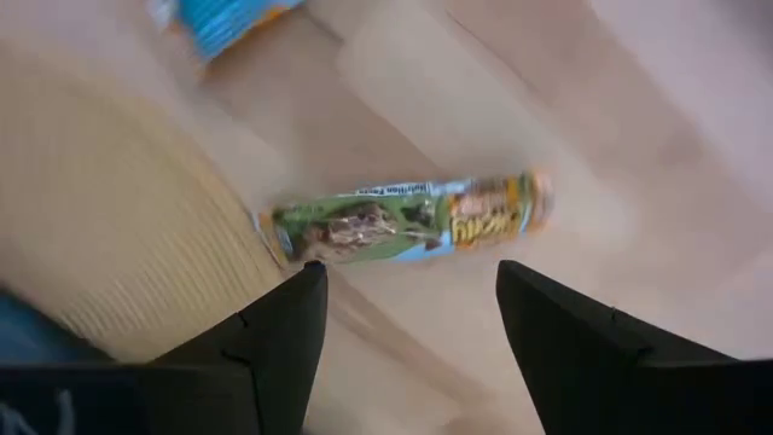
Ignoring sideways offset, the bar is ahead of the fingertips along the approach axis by 5.7 centimeters.
